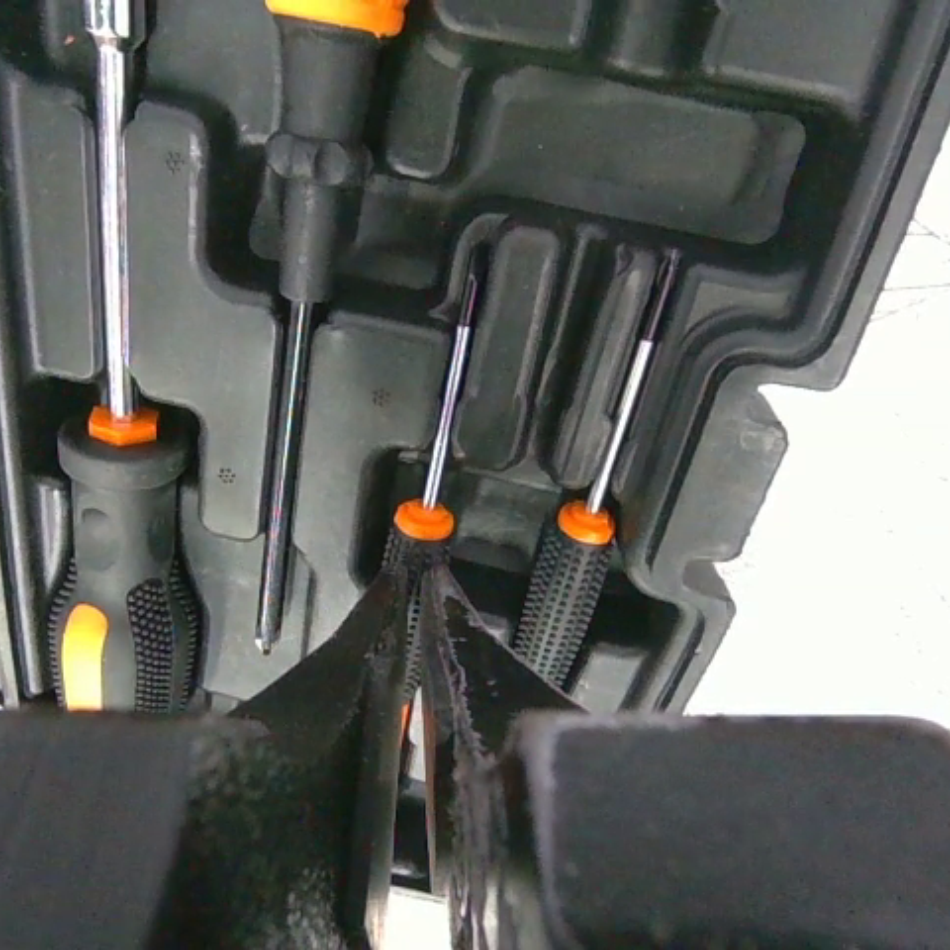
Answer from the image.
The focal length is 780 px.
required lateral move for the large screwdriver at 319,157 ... left
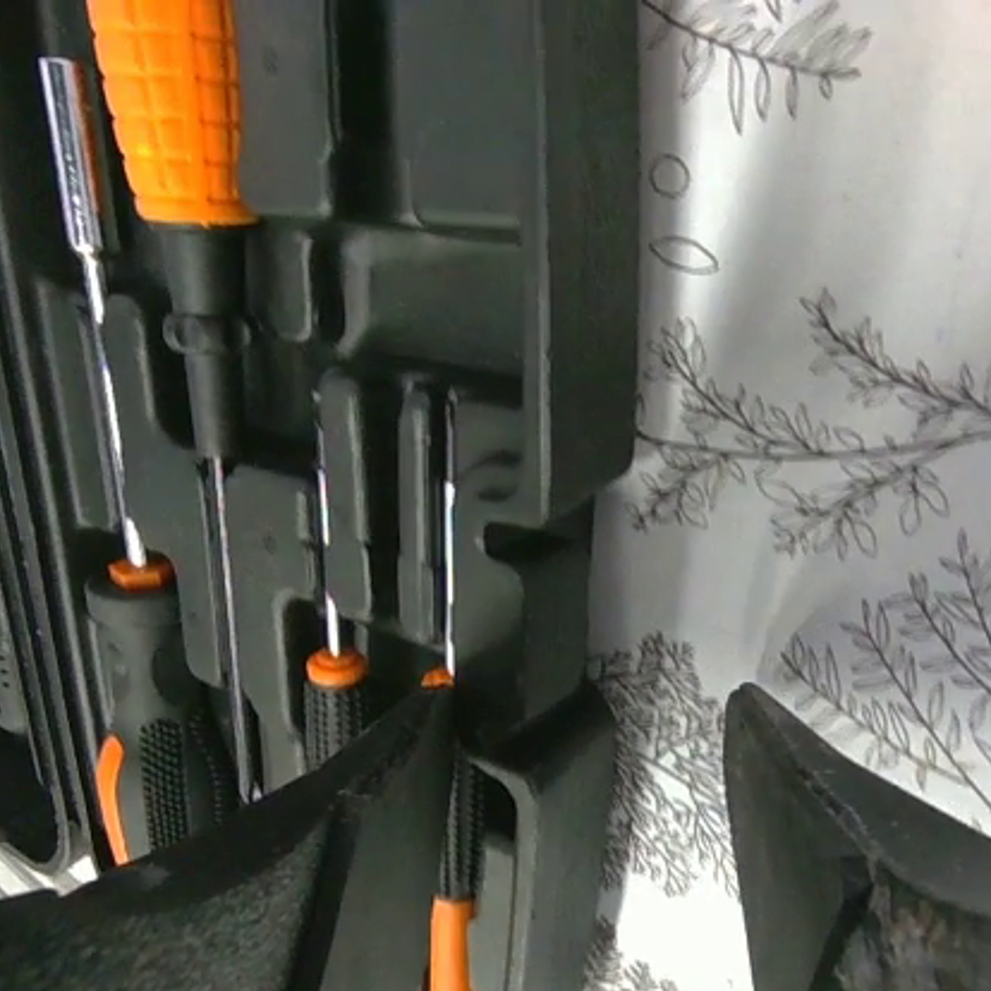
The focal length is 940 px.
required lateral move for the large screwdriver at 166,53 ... left
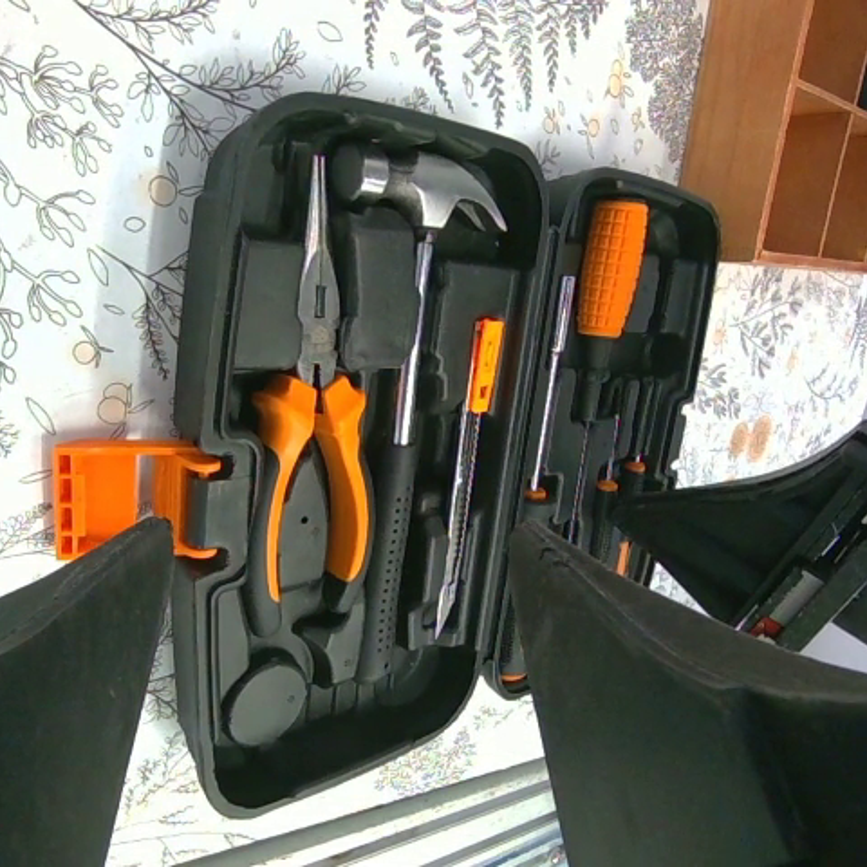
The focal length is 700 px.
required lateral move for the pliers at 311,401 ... left
